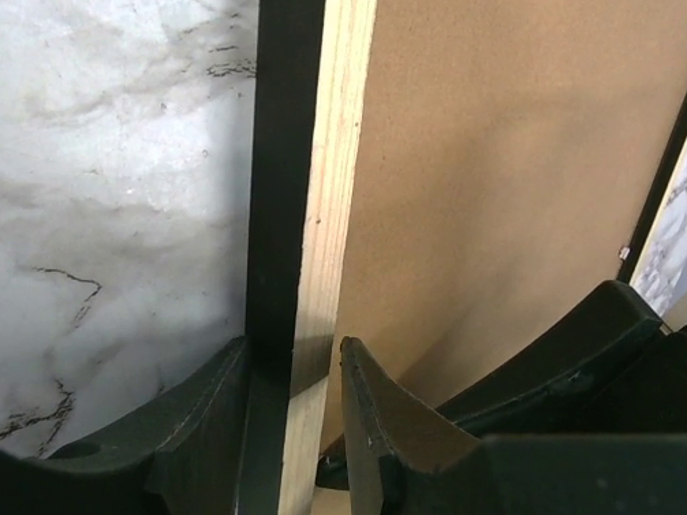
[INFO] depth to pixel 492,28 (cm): 17
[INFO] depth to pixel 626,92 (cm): 28
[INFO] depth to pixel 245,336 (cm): 14
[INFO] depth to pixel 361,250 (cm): 17
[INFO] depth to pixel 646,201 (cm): 38
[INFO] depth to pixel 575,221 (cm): 29
